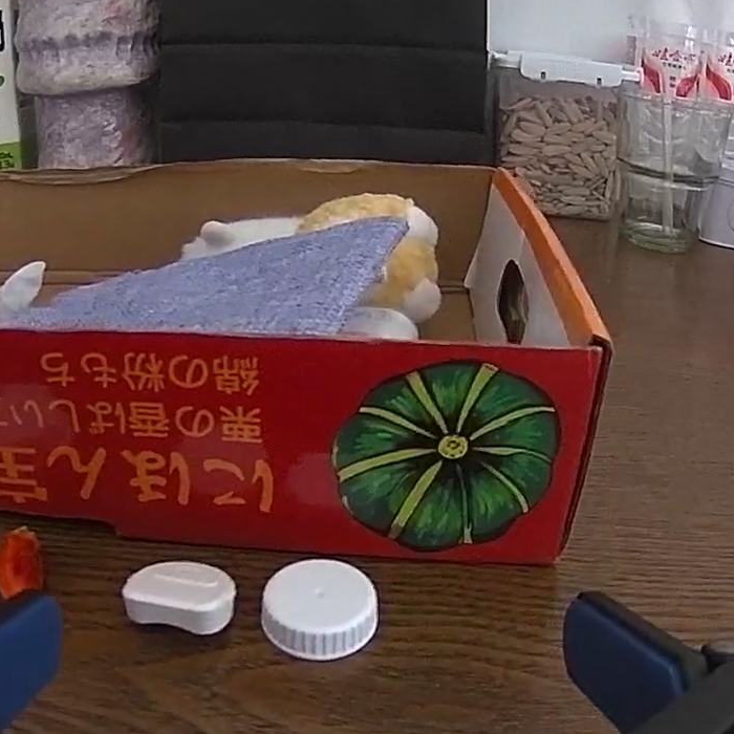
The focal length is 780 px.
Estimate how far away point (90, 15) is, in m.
0.547
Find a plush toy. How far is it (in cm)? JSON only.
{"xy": [415, 268], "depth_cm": 31.3}
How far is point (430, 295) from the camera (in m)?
0.320
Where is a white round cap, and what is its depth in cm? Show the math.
Location: (319, 607)
Endpoints: (261, 610), (378, 610)
Size in the image = 378 - 261 = 117 px
Real size ~ 3.0 cm
Depth = focal length * real size / size in the image = 780 * 3.0 / 117 = 20.0 cm
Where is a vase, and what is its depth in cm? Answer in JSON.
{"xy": [86, 44], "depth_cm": 55.8}
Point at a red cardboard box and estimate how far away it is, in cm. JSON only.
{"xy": [128, 437], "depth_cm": 20.9}
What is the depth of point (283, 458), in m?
0.207
